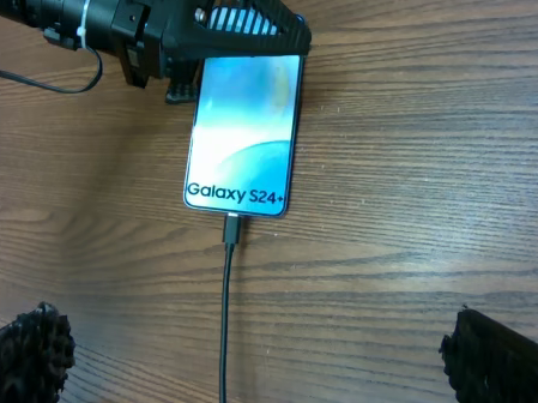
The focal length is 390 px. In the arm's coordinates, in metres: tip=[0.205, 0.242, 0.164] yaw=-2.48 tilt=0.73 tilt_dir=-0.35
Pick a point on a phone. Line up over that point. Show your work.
Phone: pixel (247, 113)
Going straight down, the gripper lands at: (384, 282)
Gap right in the image ≈ -0.097 m
Gap up in the image ≈ 0.125 m
Image right, in the arm's axes = (cos(yaw), sin(yaw)) = (cos(-2.48), sin(-2.48)) = (-0.789, -0.614)
Image up, in the arm's axes = (-sin(yaw), cos(yaw)) = (0.614, -0.789)
Move = gap right × image right + gap up × image up = -0.097 × (-0.789, -0.614) + 0.125 × (0.614, -0.789) = (0.153, -0.039) m
Target = tip + move = (0.205, 0.242) + (0.153, -0.039) = (0.358, 0.203) m
Length of the move = √(0.153² + (-0.039)²) = 0.158 m
Lined up already (within 0.02 m)? 0.158 ≥ 0.02, so no
